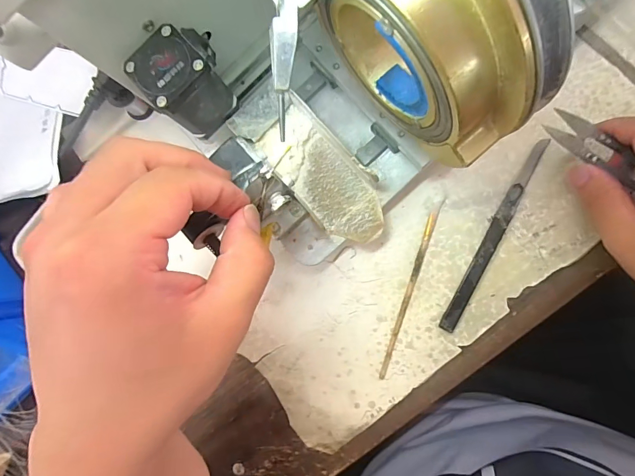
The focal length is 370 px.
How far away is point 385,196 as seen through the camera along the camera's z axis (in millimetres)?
290

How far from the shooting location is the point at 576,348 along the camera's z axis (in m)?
0.340

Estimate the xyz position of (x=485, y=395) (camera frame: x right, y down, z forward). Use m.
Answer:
(0.171, 0.161, 0.378)

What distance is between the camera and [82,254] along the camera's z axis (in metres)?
0.117

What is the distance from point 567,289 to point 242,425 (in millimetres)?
287

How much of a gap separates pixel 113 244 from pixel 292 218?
179mm

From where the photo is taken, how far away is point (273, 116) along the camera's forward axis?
0.286 metres

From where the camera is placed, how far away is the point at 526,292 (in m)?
0.289

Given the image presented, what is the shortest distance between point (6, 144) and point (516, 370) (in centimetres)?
53.6

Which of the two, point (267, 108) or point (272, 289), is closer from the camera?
point (267, 108)

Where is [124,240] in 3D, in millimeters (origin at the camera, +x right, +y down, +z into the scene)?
(-63, 1, 121)

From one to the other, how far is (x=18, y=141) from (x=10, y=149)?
0.038ft

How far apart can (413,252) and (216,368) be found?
0.653 ft

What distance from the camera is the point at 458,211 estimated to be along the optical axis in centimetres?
30.1

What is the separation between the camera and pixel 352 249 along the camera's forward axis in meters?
0.313

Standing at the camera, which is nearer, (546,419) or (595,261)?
(595,261)

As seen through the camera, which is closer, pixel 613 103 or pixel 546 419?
pixel 613 103

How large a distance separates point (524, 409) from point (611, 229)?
0.621 ft

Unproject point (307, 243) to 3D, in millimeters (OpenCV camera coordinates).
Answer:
(-8, 4, 296)

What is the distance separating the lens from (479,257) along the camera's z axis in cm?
29.0

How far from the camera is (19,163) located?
1.098 ft
